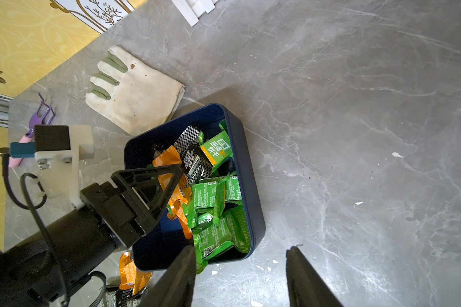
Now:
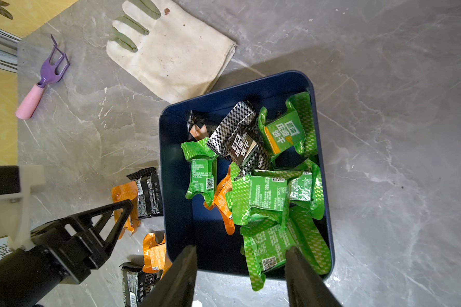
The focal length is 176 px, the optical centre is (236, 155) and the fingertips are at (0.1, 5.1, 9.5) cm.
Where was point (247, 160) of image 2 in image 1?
[193, 170]
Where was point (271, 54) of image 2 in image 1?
[211, 90]
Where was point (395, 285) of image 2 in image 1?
[316, 257]
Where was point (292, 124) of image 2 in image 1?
[223, 141]
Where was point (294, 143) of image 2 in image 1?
[228, 155]
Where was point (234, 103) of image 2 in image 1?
[186, 130]
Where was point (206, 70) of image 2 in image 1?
[164, 107]
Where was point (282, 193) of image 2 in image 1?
[214, 192]
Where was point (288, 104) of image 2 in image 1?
[220, 126]
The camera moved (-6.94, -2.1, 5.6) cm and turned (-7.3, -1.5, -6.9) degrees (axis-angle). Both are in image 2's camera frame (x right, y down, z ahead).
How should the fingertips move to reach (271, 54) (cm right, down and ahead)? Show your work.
In image 1: (211, 90)
Lens distortion: small
Corrected for the turn = (211, 90) rotated by (7.3, 1.5, 6.9) degrees = (224, 61)
Disparity in x = 224 - 271 = -47 px
Pixels from centre = 224 - 236 = -12 px
Depth = (focal length × move right - pixels from centre × move ahead) / disparity = (176 × (-6.94) - (-12) × 5.6) / (-47) = (-1221.44 - (-67.2)) / (-47) = -1154.24 / (-47) = 24.6 cm
Right of the camera ≈ 4.9 cm
Down from the camera ≈ -13.2 cm
Offset = (right, down, depth) - fingertips = (4.9, -13.2, 24.6) - (0.1, 5.1, 9.5) = (4.8, -18.3, 15.1) cm
Between the fingers? no
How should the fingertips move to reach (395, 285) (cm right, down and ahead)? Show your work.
In image 1: (316, 257)
Lens distortion: small
Corrected for the turn = (316, 257) rotated by (7.3, 1.5, 6.9) degrees = (305, 238)
Disparity in x = 305 - 395 = -90 px
Pixels from centre = 305 - 236 = 69 px
Depth = (focal length × move right - pixels from centre × move ahead) / disparity = (176 × (-6.94) - 69 × 5.6) / (-90) = (-1221.44 - 386.4) / (-90) = -1607.84 / (-90) = 17.9 cm
Right of the camera ≈ 16.2 cm
Down from the camera ≈ 12.4 cm
Offset = (right, down, depth) - fingertips = (16.2, 12.4, 17.9) - (0.1, 5.1, 9.5) = (16.1, 7.3, 8.4) cm
Between the fingers? no
